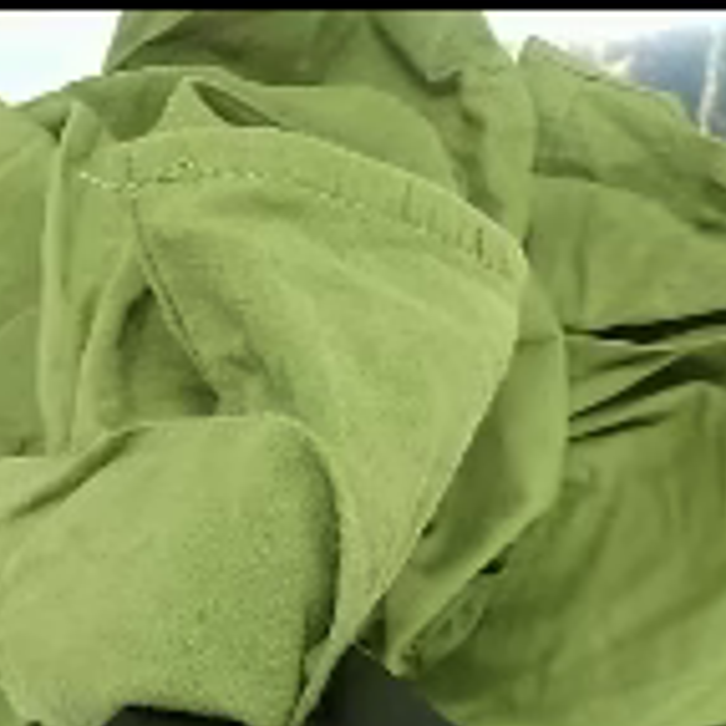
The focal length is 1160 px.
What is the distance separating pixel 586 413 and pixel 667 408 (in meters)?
0.029

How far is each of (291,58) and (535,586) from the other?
221mm

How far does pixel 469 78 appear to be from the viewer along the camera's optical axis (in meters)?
0.451

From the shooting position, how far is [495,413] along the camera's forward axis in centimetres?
41.6

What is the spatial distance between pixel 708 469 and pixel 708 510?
0.58 inches

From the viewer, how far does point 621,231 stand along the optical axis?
0.430 metres

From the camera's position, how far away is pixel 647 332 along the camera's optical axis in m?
0.430

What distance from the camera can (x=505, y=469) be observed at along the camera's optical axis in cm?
40.8

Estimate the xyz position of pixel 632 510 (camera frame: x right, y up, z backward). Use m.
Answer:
(0.100, -0.055, -0.441)

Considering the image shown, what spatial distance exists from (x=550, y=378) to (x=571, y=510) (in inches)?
2.49

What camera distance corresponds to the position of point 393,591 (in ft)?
1.343

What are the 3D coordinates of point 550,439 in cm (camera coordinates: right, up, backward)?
(6.5, -2.7, -41.0)

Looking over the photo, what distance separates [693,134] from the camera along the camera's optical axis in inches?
17.37

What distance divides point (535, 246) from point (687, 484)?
0.338 ft

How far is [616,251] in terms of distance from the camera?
16.86 inches

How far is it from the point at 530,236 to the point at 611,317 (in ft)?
0.139

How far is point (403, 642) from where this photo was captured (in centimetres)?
41.1

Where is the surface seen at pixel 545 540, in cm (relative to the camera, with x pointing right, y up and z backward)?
(7.0, -6.8, -44.9)
